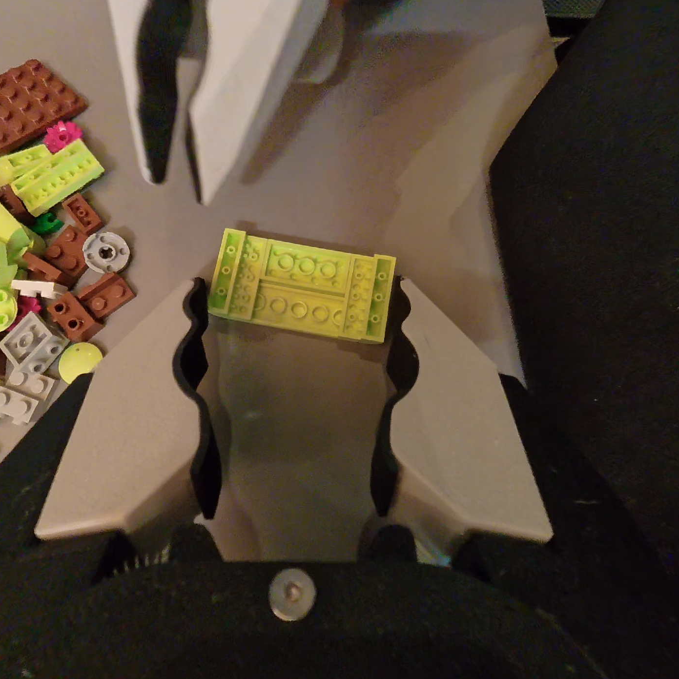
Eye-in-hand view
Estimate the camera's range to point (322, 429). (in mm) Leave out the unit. 143
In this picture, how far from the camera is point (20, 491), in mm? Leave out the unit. 62
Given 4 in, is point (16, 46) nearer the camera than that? No
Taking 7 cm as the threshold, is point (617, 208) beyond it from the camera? Yes
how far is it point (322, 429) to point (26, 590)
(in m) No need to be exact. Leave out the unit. 0.10
